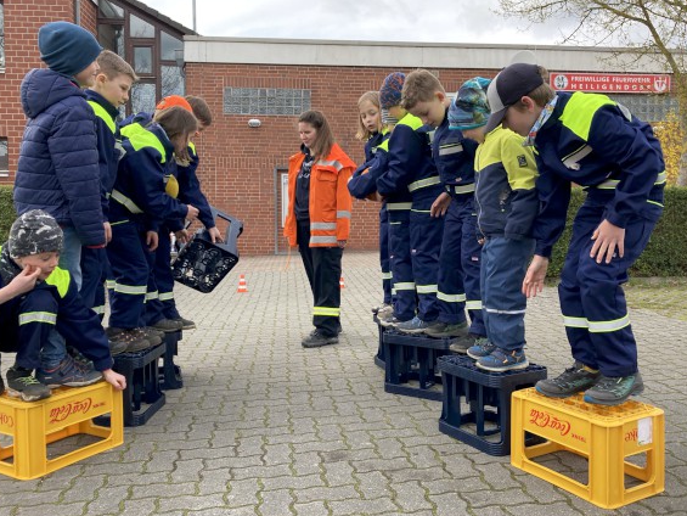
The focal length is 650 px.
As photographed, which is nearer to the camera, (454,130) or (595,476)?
(595,476)

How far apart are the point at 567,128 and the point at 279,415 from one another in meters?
2.62

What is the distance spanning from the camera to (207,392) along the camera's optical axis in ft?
16.6

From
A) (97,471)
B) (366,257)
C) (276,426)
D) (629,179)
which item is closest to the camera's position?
(629,179)

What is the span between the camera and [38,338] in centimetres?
347

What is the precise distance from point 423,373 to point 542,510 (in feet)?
6.29

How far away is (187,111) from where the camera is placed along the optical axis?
4971 mm

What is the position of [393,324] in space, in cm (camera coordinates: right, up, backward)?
(39, -52, -513)

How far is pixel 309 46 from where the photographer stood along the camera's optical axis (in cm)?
1940

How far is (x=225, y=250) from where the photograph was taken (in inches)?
213

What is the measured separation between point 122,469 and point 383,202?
2954mm

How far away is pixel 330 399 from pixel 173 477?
5.23 ft

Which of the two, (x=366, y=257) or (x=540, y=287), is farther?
(x=366, y=257)

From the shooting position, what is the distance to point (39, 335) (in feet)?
11.4

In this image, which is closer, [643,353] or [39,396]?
[39,396]

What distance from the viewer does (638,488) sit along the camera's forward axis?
3029 millimetres

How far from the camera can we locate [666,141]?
18619mm

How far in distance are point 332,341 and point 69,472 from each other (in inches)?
141

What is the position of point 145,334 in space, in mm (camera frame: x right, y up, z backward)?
(-1379, -528, -4541)

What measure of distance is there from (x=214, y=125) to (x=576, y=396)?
17.3 m

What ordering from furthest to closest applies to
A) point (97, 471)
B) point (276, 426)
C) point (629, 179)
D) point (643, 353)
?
1. point (643, 353)
2. point (276, 426)
3. point (97, 471)
4. point (629, 179)

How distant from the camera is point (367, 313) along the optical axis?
9025mm

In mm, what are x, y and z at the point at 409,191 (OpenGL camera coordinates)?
(524, 529, -5162)
